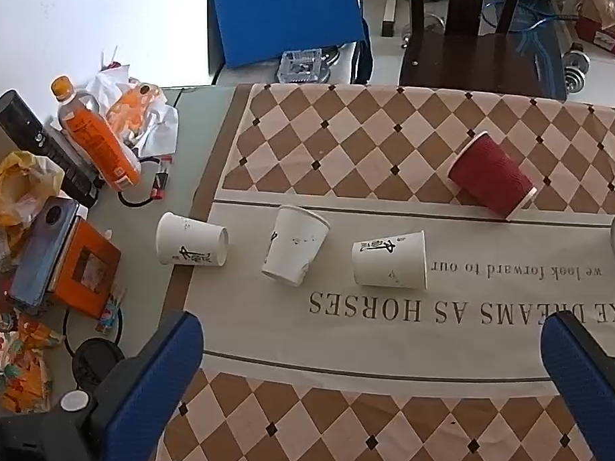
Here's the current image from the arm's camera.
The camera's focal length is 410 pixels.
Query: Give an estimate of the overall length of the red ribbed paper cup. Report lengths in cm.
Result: 11.2 centimetres
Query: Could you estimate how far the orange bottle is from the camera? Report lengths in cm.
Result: 46.9 centimetres
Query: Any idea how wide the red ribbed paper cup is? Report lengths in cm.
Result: 7.4 centimetres
